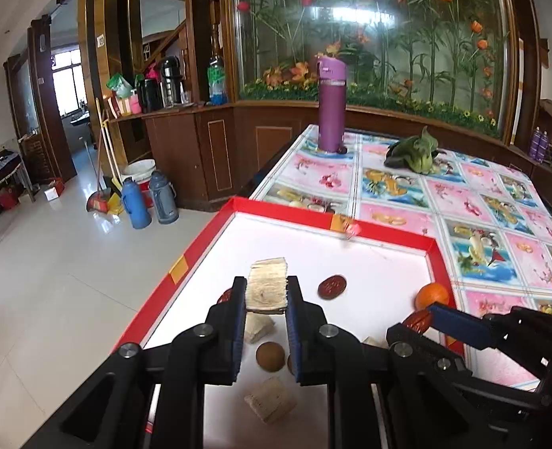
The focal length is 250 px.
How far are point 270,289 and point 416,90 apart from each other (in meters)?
1.518

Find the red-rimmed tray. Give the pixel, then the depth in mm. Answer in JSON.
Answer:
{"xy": [286, 212], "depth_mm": 296}

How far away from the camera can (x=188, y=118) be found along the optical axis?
1295 millimetres

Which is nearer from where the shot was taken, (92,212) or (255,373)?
(255,373)

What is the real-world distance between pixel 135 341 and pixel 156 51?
2.094m

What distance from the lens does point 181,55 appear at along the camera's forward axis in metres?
1.379

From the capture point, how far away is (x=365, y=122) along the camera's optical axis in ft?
3.943

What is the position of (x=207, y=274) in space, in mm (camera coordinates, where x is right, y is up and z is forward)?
(-69, -50, 238)

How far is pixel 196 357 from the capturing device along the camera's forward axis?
64 millimetres

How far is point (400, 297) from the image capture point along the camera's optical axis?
0.716 ft

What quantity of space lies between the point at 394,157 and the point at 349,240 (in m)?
0.291

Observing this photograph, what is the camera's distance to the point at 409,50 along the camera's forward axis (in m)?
0.968

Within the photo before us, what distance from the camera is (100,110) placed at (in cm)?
139.7

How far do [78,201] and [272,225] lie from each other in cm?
261.4

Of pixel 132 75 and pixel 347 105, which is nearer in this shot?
pixel 347 105

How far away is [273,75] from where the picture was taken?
1.260 metres

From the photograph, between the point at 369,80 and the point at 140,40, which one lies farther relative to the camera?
the point at 140,40

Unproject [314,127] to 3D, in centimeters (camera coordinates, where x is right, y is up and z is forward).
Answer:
(11.6, 28.7, 68.3)
